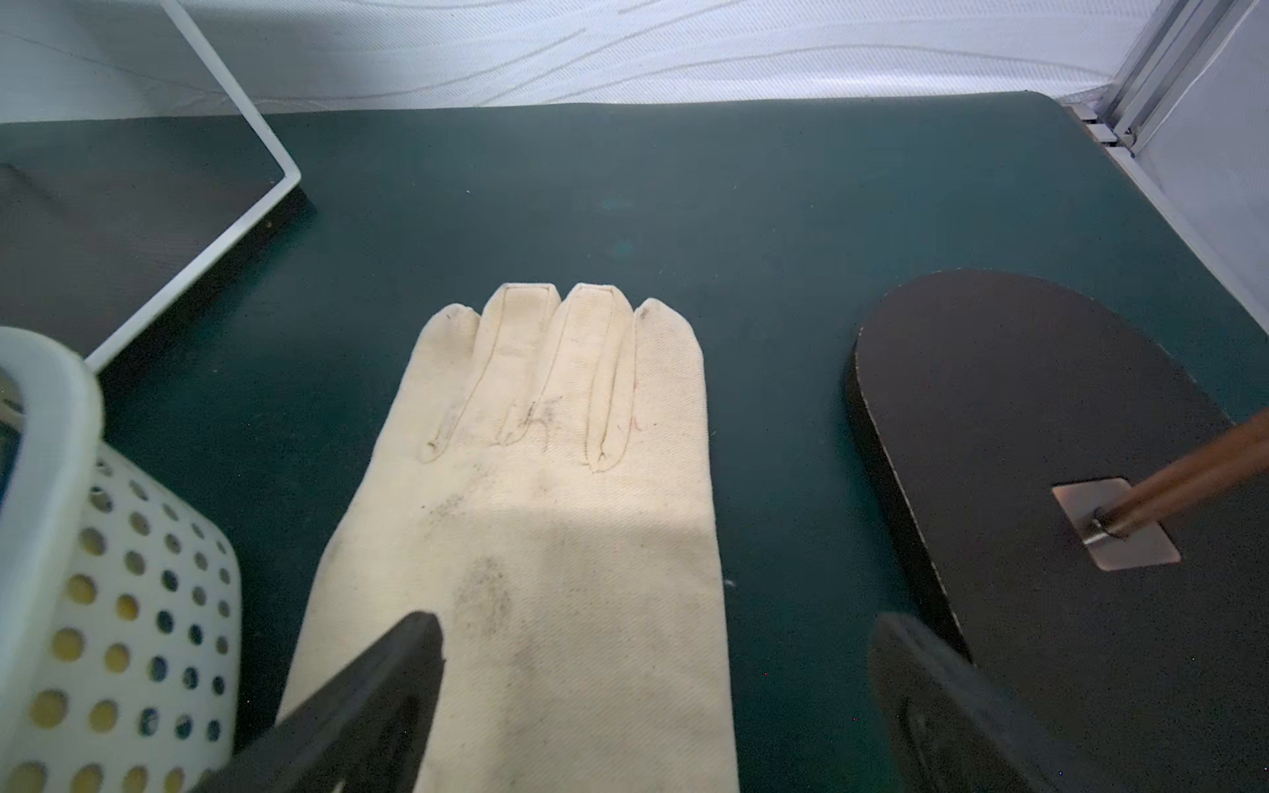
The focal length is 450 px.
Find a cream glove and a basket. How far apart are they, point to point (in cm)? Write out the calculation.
Cream glove: at (531, 516), depth ≈ 16.6 cm
Basket: at (121, 606), depth ≈ 11.7 cm
Offset across the image ≈ 9.6 cm
Depth offset = 16.6 - 11.7 = 4.9 cm
Total distance = √(offset across the image² + depth offset²) = √(9.6² + 4.9²) = 10.8 cm
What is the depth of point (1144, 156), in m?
0.310
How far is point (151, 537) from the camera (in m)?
0.132
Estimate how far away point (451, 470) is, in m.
0.179
